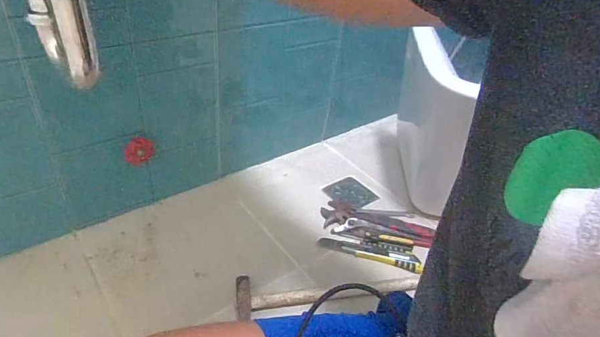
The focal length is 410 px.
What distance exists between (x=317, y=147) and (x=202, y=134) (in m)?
0.33

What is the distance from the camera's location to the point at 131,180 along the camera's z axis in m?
0.79

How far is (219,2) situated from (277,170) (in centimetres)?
40.7

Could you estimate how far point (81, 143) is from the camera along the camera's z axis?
27.54 inches

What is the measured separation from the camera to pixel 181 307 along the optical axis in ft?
2.16

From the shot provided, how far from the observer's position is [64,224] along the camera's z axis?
75.1cm

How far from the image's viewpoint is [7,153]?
2.087 feet

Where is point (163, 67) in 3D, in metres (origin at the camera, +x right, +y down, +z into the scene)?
(-0.243, -0.181, 0.729)

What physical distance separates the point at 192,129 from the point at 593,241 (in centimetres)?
74.7

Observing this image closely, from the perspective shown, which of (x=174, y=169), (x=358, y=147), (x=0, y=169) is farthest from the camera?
(x=358, y=147)

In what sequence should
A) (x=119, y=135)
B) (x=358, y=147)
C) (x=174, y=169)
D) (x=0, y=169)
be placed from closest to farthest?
(x=0, y=169) → (x=119, y=135) → (x=174, y=169) → (x=358, y=147)

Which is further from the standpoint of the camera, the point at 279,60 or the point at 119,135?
the point at 279,60

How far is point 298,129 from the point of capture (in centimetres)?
103.0

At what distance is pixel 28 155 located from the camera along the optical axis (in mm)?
656

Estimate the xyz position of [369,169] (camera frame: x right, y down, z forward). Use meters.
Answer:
(0.171, 0.003, 1.023)

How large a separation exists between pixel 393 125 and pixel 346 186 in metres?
0.33

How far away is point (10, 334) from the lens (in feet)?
1.97

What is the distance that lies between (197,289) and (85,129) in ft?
1.09

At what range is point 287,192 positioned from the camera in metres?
0.93

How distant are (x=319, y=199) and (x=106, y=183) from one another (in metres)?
0.43

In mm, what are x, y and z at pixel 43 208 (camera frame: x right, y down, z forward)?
(-448, 70, 710)

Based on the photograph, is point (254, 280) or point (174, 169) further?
point (174, 169)
